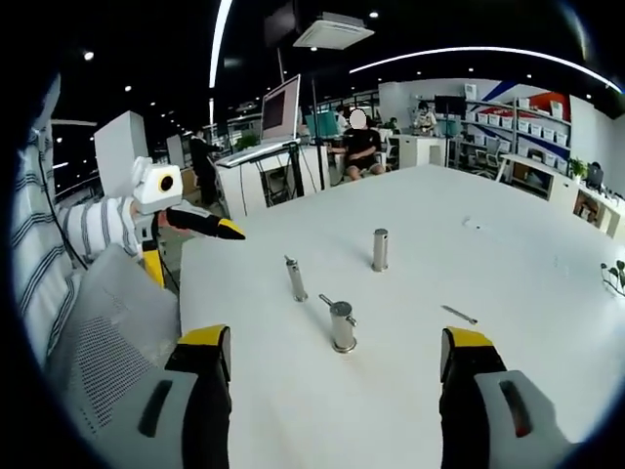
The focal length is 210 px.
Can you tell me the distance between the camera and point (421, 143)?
9.516 feet

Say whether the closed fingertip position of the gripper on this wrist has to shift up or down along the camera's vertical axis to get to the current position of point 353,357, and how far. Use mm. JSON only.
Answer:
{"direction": "down", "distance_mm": 62}

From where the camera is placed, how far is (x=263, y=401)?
0.498ft

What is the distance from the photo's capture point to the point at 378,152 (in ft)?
7.541

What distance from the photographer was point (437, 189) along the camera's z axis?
61.3 centimetres

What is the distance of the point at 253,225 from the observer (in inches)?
19.92

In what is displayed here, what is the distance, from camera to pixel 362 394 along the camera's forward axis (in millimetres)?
154

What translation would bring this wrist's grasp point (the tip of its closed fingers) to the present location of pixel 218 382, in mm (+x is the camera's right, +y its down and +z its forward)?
(-51, 1, -60)

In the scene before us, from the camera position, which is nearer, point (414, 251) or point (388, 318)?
point (388, 318)

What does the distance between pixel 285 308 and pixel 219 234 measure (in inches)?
5.72

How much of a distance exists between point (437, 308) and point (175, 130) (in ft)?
19.650

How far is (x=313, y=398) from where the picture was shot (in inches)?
6.10

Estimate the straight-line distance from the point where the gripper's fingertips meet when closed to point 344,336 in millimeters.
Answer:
70

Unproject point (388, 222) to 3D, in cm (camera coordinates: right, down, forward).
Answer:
(13.8, -3.8, 44.2)

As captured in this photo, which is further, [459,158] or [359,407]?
[459,158]

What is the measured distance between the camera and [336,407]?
14.4cm

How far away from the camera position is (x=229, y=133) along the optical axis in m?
4.187

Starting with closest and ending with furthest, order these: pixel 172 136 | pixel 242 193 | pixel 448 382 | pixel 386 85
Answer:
pixel 448 382
pixel 242 193
pixel 172 136
pixel 386 85

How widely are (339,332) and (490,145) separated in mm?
5438

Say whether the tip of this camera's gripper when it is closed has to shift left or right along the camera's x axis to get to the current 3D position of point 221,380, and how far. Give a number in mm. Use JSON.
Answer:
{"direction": "left", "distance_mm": 51}

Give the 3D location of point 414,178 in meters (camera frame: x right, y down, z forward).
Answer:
(0.347, -0.239, 0.735)

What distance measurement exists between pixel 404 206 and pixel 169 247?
2.662 m

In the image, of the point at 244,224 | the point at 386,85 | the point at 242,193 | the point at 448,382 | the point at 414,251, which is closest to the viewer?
the point at 448,382

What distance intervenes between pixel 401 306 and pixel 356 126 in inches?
94.54

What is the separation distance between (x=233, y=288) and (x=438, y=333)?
0.988 ft

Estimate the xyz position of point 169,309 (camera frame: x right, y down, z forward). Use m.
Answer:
(-0.259, 0.116, 0.258)
